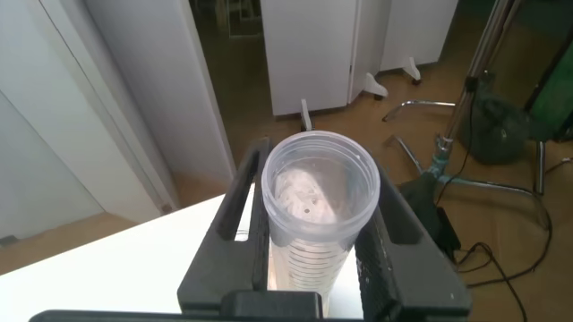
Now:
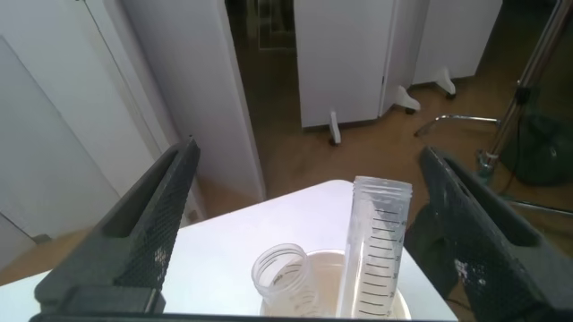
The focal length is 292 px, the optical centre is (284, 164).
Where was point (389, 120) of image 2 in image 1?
[358, 106]
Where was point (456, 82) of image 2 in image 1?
[421, 68]
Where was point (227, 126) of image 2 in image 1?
[197, 118]
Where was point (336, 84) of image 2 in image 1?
[305, 73]
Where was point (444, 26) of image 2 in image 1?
[408, 14]
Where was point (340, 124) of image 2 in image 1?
[311, 112]
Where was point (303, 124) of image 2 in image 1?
[275, 113]
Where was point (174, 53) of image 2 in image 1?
[137, 46]
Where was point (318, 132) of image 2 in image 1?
[289, 120]
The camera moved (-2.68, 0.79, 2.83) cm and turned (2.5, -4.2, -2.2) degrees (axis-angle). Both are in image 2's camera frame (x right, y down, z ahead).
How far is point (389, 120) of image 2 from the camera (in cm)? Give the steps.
Same point in image 1: (358, 106)
Lens distortion: small
With the camera's turn undone = (358, 106) rotated by (-2.5, 4.2, 2.2) degrees = (383, 121)
Shift in x = 383 − 389 = -6 px, too small to triangulate
Depth ≈ 154.8 cm
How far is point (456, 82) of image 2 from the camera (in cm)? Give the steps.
Same point in image 1: (421, 68)
Lens distortion: small
With the camera's turn undone = (421, 68) rotated by (-2.5, 4.2, 2.2) degrees = (450, 84)
Shift in x = 450 − 456 = -6 px, too small to triangulate
Depth ≈ 174.4 cm
